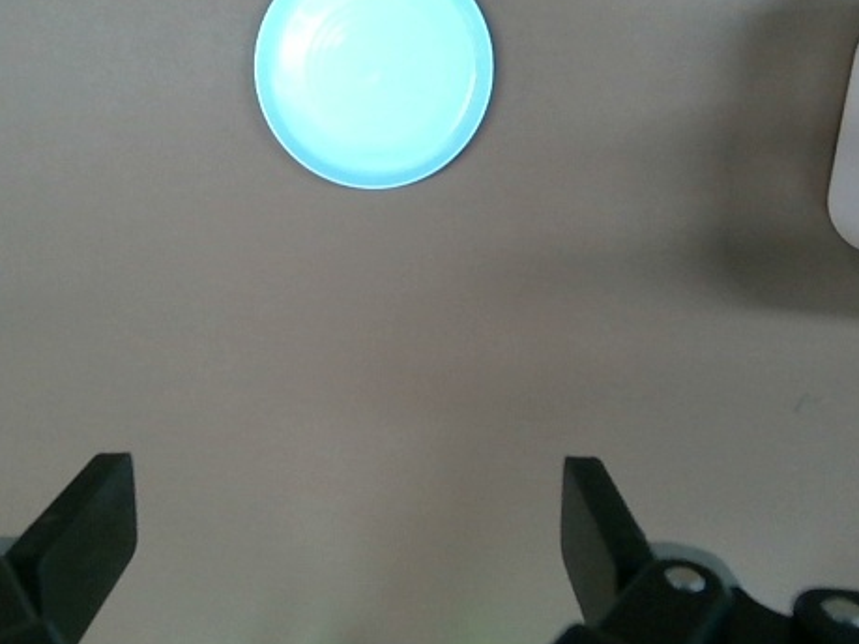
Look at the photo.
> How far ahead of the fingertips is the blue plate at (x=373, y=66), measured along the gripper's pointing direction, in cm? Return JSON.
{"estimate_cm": 42.0}
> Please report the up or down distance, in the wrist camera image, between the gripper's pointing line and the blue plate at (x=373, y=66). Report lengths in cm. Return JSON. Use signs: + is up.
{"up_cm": 14.9}
